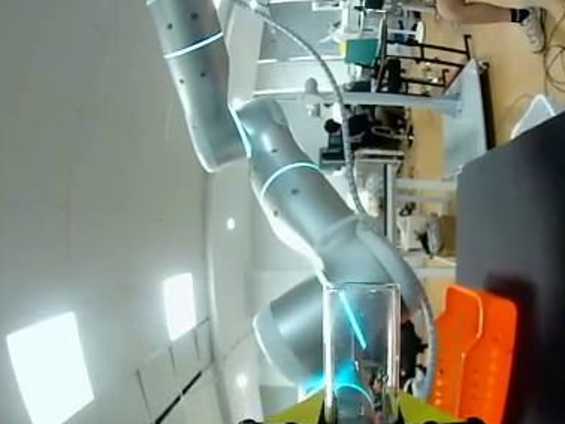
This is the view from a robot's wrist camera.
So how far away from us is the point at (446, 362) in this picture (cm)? 45 centimetres
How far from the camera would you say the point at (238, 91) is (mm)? 4827 millimetres
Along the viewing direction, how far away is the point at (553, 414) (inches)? 8 inches
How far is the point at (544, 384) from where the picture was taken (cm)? 23 centimetres
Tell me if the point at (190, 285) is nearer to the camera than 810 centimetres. yep
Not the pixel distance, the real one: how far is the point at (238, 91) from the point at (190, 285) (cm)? 309 centimetres
